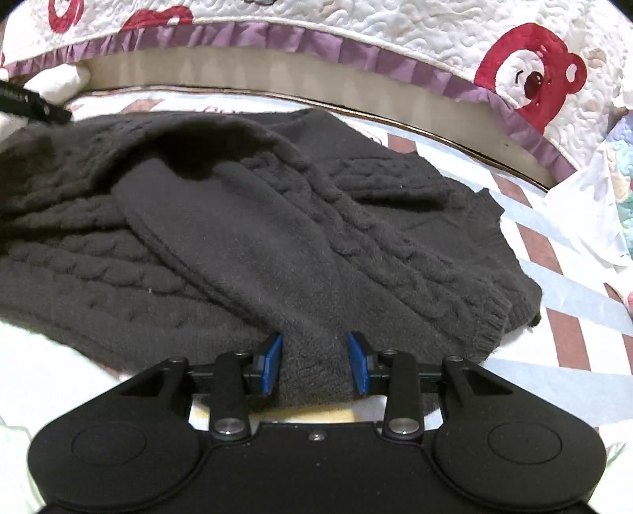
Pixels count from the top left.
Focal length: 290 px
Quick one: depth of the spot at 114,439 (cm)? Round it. Its depth is about 4 centimetres.
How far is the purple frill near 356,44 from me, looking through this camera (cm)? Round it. Maybe 34 centimetres.
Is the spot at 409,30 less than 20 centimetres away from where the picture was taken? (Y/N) N
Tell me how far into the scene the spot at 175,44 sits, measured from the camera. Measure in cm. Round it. About 36 centimetres.
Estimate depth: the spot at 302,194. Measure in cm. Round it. I'd say 18 centimetres.
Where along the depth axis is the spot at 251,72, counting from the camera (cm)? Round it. The depth is 42 centimetres.
